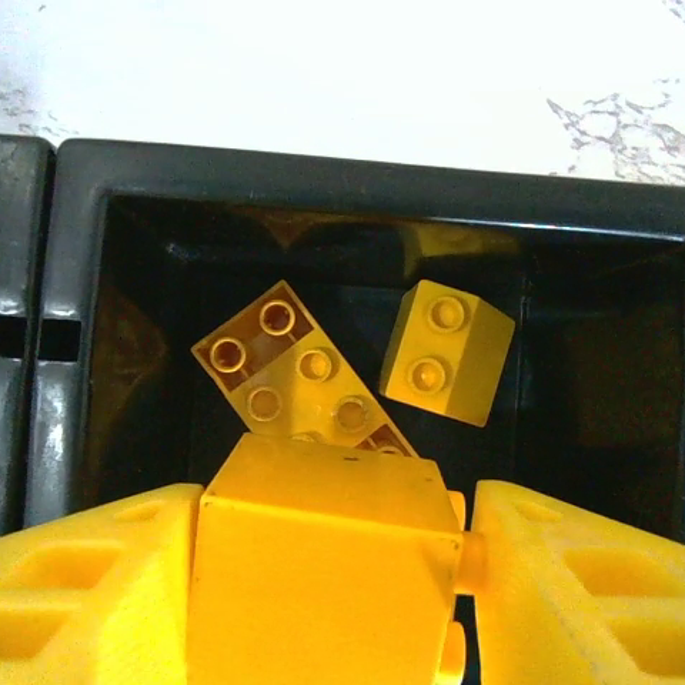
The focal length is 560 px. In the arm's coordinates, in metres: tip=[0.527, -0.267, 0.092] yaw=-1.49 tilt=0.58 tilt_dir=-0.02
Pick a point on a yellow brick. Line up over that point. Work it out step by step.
Yellow brick: at (318, 584)
Going straight down, the gripper lands at: (336, 514)
Offset right in the image ≈ -0.002 m
Offset up in the image ≈ -0.006 m
Image right, in the arm's axes = (cos(yaw), sin(yaw)) = (cos(-1.49), sin(-1.49)) = (0.081, -0.997)
Image up, in the arm's axes = (-sin(yaw), cos(yaw)) = (0.997, 0.081)
Move = offset right * image right + offset up * image up = -0.002 * (0.081, -0.997) + (-0.006) * (0.997, 0.081) = (-0.006, 0.002) m
New position = tip + move = (0.527, -0.267) + (-0.006, 0.002) = (0.521, -0.265) m
Distance to move = sqrt((-0.006)^2 + 0.002^2) = 0.006 m
Lined up already (within 0.02 m)? 0.006 < 0.02, so yes
